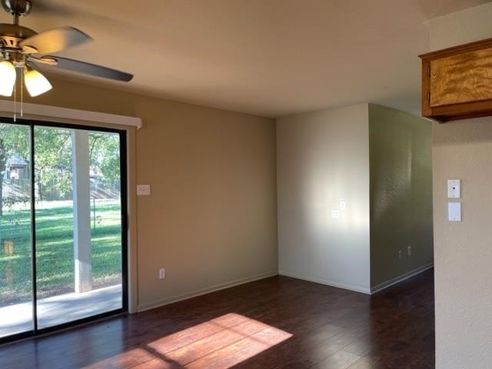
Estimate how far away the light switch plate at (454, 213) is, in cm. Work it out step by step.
Endpoints: (454, 201), (454, 221)
Actual size ≈ 12.0 cm
Apparent size = 221 - 201 = 20 px
Focal length ≈ 360 px
Distance = focal length * actual size / apparent size = 360 * 12.0 / 20 = 216.0 cm
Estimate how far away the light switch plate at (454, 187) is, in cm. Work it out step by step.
Endpoints: (453, 179), (453, 198)
Actual size ≈ 11.7 cm
Apparent size = 198 - 179 = 19 px
Distance = focal length * actual size / apparent size = 360 * 11.7 / 19 = 221.7 cm
